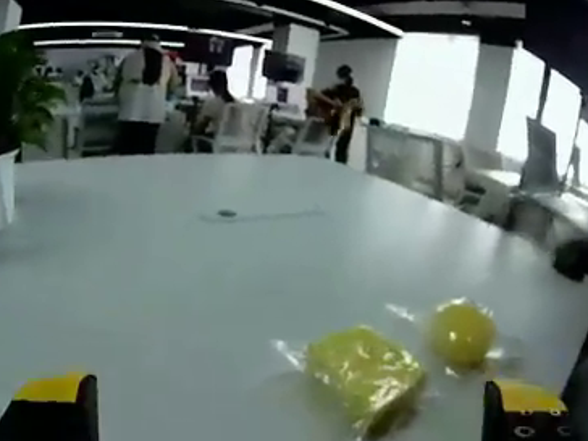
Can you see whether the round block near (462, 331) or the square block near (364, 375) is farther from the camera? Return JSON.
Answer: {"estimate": "round block"}
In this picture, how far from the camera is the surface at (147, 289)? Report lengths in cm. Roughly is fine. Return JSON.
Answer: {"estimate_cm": 37}
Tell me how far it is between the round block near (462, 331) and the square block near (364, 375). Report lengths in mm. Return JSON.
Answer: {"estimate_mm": 146}
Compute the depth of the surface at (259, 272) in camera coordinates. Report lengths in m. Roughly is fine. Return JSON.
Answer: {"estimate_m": 0.46}
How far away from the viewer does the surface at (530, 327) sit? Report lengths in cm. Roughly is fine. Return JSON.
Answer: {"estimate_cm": 39}
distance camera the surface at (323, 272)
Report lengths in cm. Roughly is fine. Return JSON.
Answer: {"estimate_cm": 48}
